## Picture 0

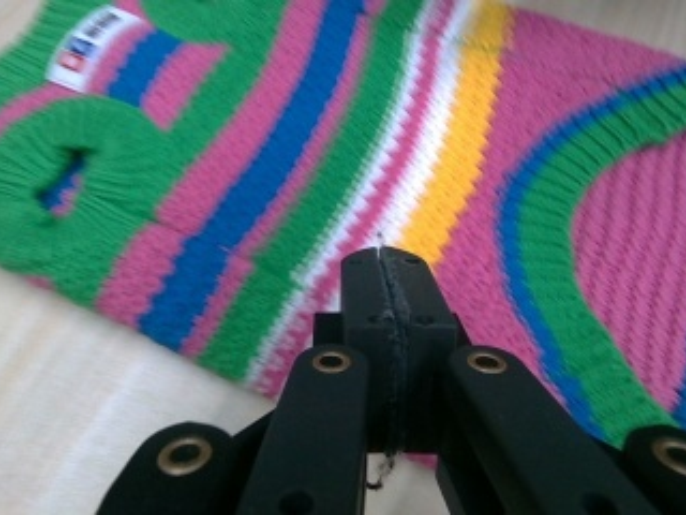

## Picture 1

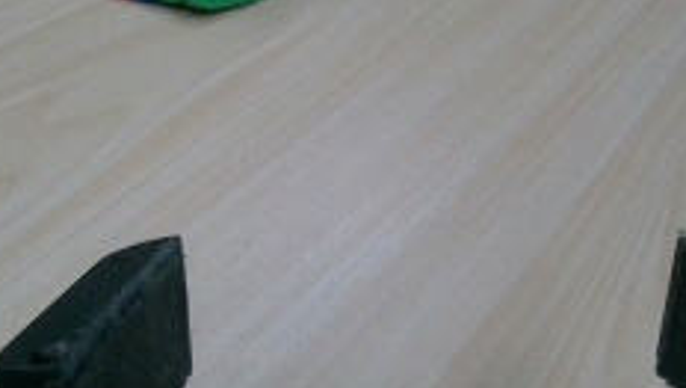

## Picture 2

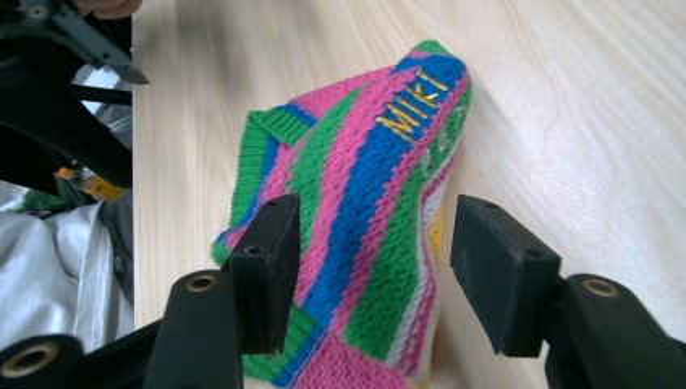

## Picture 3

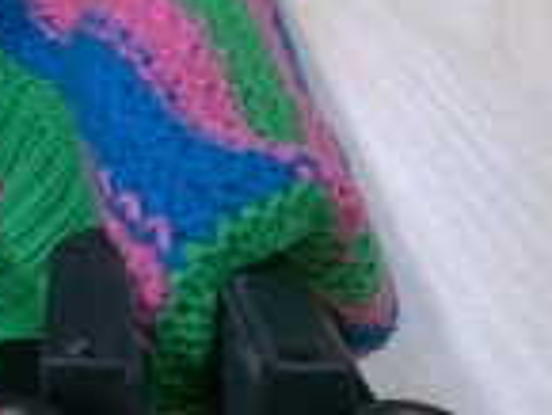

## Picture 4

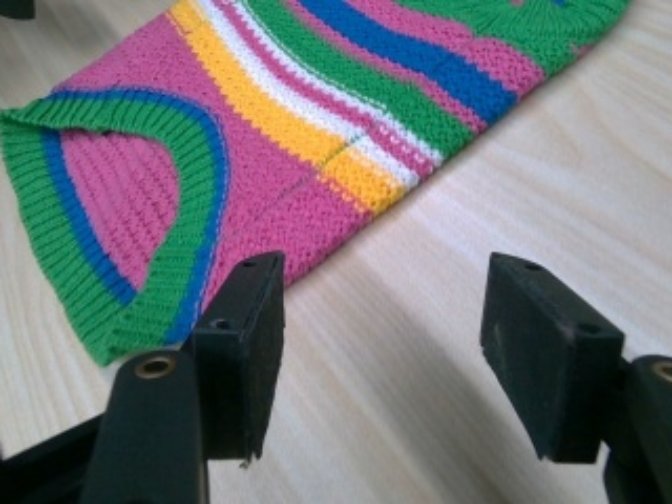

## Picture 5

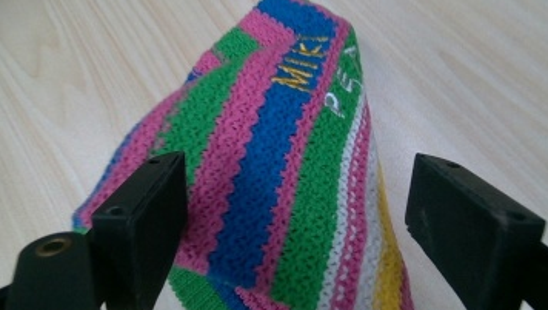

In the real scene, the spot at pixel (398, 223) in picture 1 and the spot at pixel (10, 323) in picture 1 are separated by 4 inches, point to point.
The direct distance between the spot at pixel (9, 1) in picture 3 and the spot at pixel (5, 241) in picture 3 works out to 2 inches.
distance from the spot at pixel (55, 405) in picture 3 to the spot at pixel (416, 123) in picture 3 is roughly 5 inches
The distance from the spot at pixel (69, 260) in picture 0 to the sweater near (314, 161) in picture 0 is 3 inches.
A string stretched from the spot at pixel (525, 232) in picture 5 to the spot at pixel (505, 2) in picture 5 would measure 6 inches.
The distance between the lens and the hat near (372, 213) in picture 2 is 5 inches.
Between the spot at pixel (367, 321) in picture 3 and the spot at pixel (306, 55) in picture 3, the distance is 3 inches.
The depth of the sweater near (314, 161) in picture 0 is 6 inches.
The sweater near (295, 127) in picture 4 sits 7 inches from the camera.
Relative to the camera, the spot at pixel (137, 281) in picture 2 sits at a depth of 8 inches.
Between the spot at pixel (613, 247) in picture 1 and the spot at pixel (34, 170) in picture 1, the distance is 7 inches.
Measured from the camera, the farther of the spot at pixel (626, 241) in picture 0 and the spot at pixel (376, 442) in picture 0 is the spot at pixel (626, 241) in picture 0.
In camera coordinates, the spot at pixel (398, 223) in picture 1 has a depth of 8 inches.
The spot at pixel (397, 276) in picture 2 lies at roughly 5 inches from the camera.
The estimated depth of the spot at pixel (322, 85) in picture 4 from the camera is 7 inches.
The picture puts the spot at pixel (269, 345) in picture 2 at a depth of 3 inches.
